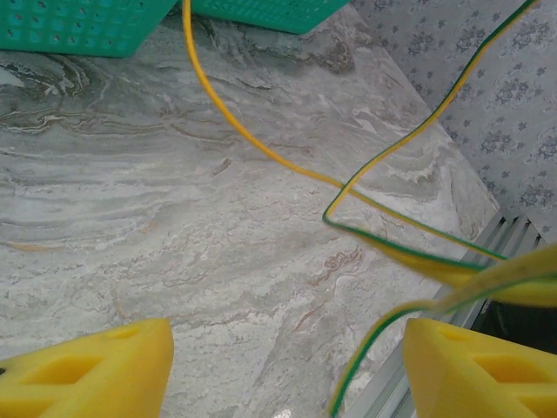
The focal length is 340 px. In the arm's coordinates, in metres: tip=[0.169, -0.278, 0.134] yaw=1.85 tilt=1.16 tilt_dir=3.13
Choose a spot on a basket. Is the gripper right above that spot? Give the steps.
Basket: pixel (99, 28)
Where the gripper would land: (159, 392)
Offset right in the picture ≈ -0.094 m
Offset up in the picture ≈ 0.198 m
Picture right, in the arm's axes = (cos(yaw), sin(yaw)) = (cos(1.85), sin(1.85)) = (-0.276, 0.961)
Picture up, in the arm's axes = (-sin(yaw), cos(yaw)) = (-0.961, -0.276)
Move = offset right × picture right + offset up × picture up = -0.094 × (-0.276, 0.961) + 0.198 × (-0.961, -0.276) = (-0.164, -0.145) m
New position = tip + move = (0.169, -0.278) + (-0.164, -0.145) = (0.005, -0.423) m
Distance to move = √((-0.164)² + (-0.145)²) = 0.219 m
Lined up (within 0.02 m)? 0.219 ≥ 0.02, so no
